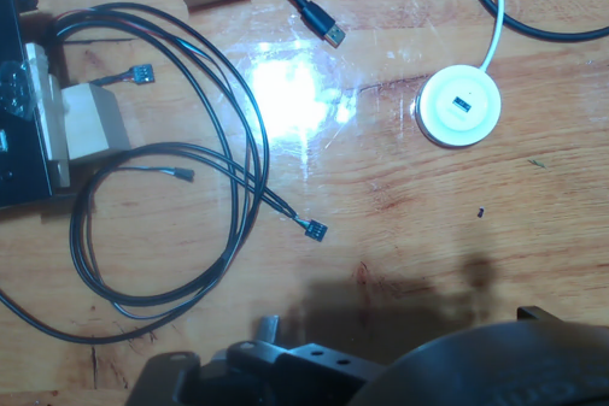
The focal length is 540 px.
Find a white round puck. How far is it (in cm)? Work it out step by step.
Location: (457, 100)
Edge pixels: (416, 106), (501, 106)
Span in the image = 501 - 416 = 85 px
Physical span ≈ 6.1 cm
Distance = focal length · physical span / span in the image = 540 · 6.1 / 85 = 38.8 cm
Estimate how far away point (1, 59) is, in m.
0.342
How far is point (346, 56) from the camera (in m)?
0.423
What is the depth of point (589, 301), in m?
0.426
